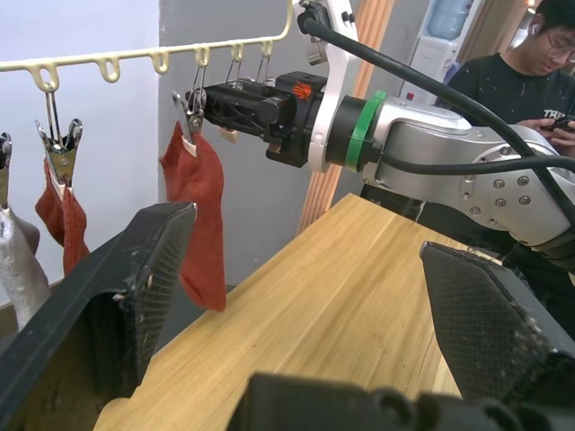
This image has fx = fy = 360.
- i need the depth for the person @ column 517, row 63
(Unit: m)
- Roughly 0.939 m.
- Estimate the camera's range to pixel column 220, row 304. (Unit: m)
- Roughly 0.366 m.
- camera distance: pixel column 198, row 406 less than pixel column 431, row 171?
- No.
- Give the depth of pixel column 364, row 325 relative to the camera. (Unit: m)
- Roughly 0.402 m.
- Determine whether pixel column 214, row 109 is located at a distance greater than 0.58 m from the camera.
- No.
